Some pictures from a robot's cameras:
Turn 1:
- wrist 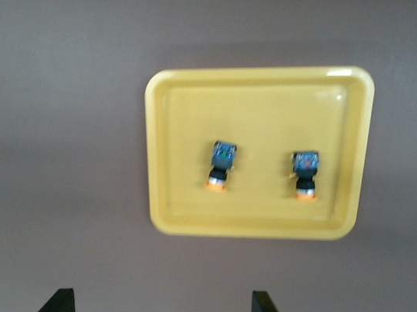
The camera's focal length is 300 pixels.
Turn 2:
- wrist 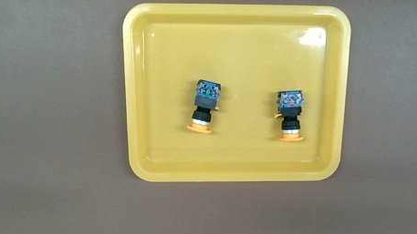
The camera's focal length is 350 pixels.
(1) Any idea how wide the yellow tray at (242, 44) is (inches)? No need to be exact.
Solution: 13 inches.
